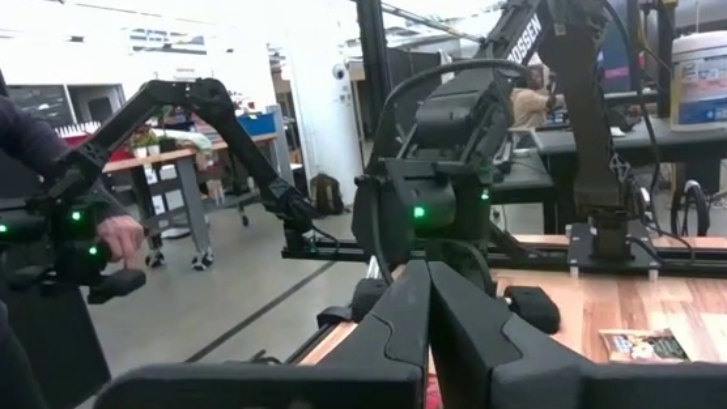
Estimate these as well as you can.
In camera coordinates, the point at 441,205 has a depth of 326 mm.
In camera coordinates, the point at 246,97 has a depth of 4893 mm.
In camera coordinates, the point at 667,115 has a depth of 1052 mm.
In camera coordinates, the point at 621,312 has a depth of 525 mm.
In camera coordinates, the point at 280,135 has a depth of 4290 mm.
In camera coordinates, the point at 173,5 has a depth of 4563 mm.
A string stretched from the point at 246,97 to the point at 667,115 would measure 4493 mm.
